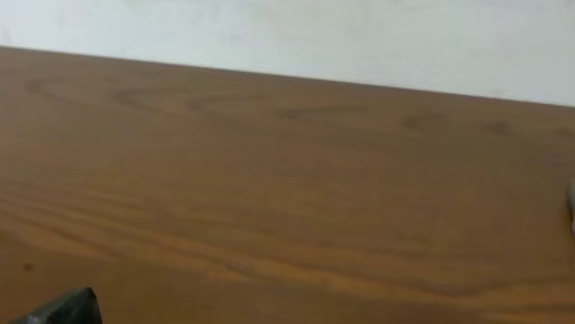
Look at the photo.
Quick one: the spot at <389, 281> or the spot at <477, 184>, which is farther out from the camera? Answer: the spot at <477, 184>
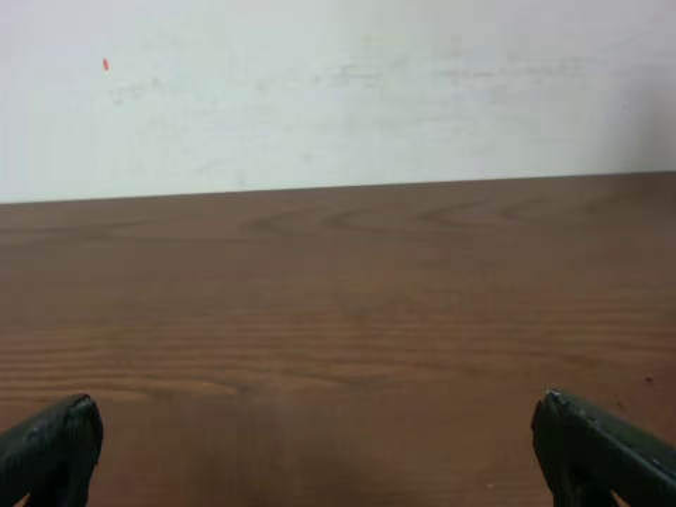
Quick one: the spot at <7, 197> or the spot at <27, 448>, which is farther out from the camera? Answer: the spot at <7, 197>
